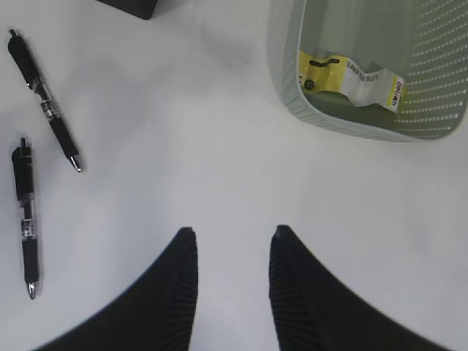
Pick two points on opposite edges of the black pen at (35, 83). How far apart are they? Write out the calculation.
Actual size ≈ 14.8 cm
Edges: (9, 31), (80, 172)
Size in the image = √((80 − 9)² + (172 − 31)²) = 158 px
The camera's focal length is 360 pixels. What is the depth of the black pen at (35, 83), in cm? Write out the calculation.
Distance = focal length × actual size / size in the image = 360 × 14.8 / 158 = 33.7 cm
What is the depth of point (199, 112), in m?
0.361
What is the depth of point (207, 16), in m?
0.368
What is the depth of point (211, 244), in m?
0.356
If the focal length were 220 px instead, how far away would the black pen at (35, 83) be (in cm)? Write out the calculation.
Distance = focal length × actual size / size in the image = 220 × 14.8 / 158 = 20.6 cm
